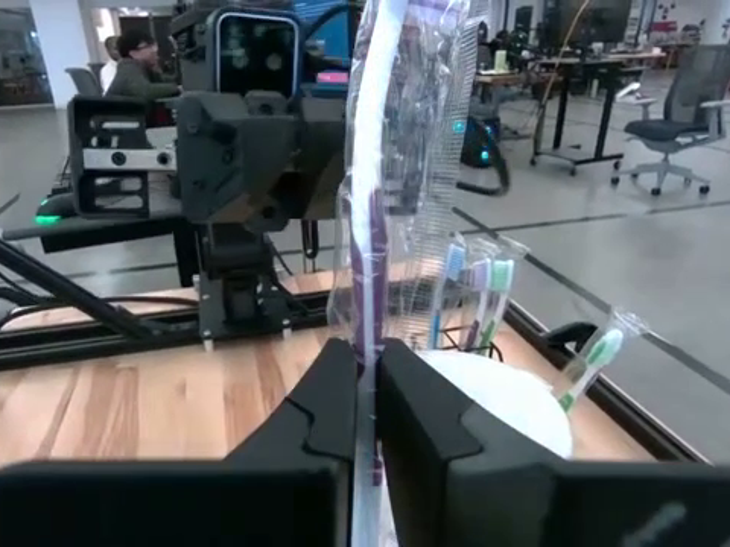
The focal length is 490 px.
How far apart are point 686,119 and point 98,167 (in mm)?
4821

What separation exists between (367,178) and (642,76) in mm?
5633

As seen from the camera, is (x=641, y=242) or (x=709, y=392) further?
(x=641, y=242)

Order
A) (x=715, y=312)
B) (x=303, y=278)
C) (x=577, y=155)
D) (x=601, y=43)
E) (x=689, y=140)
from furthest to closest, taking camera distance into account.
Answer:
1. (x=577, y=155)
2. (x=601, y=43)
3. (x=689, y=140)
4. (x=715, y=312)
5. (x=303, y=278)

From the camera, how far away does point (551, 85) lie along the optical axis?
491.4cm

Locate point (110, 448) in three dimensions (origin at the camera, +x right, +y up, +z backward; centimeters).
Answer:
(-26.1, -17.9, -47.7)

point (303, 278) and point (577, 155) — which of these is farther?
point (577, 155)

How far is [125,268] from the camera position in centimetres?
281.2

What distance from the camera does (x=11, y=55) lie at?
187.50 inches

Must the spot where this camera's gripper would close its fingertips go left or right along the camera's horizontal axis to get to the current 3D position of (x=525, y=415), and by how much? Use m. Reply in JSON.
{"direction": "right", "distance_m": 0.071}

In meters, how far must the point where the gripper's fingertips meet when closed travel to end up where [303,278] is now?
0.729

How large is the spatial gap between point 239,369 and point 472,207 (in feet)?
11.740

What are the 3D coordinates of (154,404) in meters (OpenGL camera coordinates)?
(-0.242, -0.150, -0.541)

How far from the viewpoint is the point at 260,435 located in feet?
0.207

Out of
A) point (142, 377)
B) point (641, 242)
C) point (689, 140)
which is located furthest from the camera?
point (689, 140)

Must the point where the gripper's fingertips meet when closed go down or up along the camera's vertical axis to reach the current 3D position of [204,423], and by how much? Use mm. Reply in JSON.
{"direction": "down", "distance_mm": 143}

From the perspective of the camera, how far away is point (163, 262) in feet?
9.461

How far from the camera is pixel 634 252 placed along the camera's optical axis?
322.6 cm

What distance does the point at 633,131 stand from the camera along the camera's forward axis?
4.233 meters

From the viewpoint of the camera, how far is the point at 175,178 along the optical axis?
0.231 meters

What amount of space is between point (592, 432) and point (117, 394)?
1.721ft

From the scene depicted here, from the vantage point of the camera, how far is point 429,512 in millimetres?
66

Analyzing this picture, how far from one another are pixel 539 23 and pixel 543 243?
8.439ft

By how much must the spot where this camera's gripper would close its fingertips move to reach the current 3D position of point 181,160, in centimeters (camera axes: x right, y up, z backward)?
(-8.2, 6.9, -10.3)

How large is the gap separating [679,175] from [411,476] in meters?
5.435

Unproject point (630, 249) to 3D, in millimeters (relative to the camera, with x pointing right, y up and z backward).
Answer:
(1655, 149, -3250)
